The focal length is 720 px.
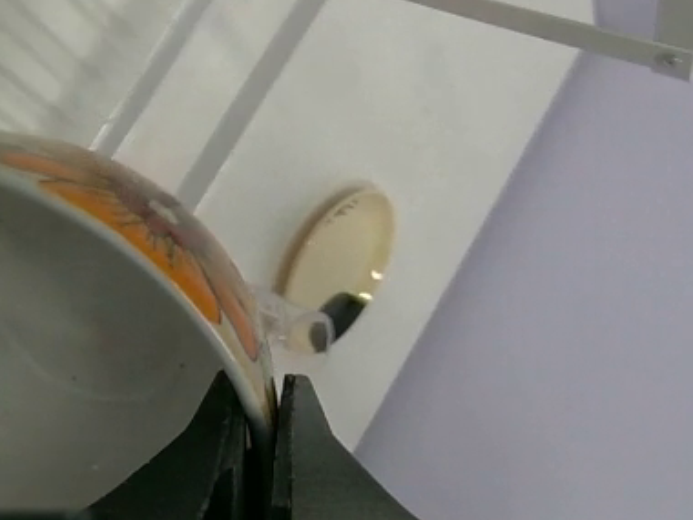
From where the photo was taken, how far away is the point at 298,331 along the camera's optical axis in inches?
23.95

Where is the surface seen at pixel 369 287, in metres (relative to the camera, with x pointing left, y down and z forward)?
(-0.021, 0.026, 0.674)

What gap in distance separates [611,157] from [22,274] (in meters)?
0.874

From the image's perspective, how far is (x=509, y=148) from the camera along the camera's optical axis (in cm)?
87.8

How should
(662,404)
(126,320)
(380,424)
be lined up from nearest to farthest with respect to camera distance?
1. (126,320)
2. (662,404)
3. (380,424)

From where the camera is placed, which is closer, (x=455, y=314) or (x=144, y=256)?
(x=144, y=256)

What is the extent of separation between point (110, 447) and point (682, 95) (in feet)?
3.019

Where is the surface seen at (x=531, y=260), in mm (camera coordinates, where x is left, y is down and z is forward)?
(-233, 1, 920)

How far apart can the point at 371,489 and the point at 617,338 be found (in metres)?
0.838

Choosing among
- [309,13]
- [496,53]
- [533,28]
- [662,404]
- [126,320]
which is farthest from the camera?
[662,404]

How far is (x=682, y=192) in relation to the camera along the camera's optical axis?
88.6cm

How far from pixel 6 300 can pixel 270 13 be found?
12.26 inches

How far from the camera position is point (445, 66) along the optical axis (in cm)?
65.4

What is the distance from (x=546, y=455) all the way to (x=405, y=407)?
179 mm

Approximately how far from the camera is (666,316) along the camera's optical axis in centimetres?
84.8

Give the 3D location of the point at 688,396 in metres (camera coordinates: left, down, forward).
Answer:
(-0.383, 0.154, 0.815)

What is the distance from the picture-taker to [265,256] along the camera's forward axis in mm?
536

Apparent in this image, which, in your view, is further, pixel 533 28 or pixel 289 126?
pixel 289 126

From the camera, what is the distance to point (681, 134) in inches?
35.78

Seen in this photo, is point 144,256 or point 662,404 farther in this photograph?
point 662,404

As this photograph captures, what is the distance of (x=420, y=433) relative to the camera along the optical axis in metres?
0.900

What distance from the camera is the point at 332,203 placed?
58.6 cm

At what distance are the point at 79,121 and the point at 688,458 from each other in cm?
73.4
